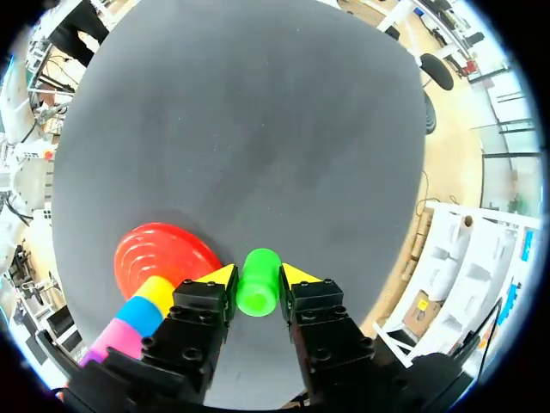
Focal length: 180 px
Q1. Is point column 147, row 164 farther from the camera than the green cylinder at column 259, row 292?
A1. yes

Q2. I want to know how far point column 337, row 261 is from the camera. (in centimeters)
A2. 21.4cm

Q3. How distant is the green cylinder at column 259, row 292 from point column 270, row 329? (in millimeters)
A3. 200mm

